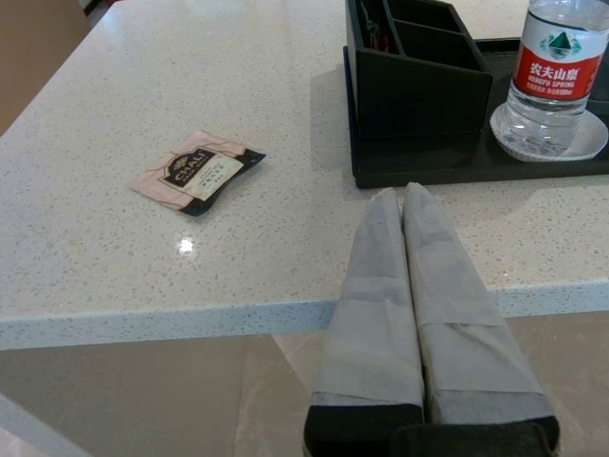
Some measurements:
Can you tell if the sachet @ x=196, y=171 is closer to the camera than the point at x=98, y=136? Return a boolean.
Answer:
true
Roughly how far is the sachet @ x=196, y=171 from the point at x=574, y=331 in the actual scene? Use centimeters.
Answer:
117.4
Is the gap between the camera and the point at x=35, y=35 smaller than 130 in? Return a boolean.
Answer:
true
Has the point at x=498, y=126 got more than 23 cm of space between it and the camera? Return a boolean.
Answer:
true
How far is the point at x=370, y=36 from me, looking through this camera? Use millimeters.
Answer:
431
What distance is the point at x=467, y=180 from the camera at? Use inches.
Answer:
14.8
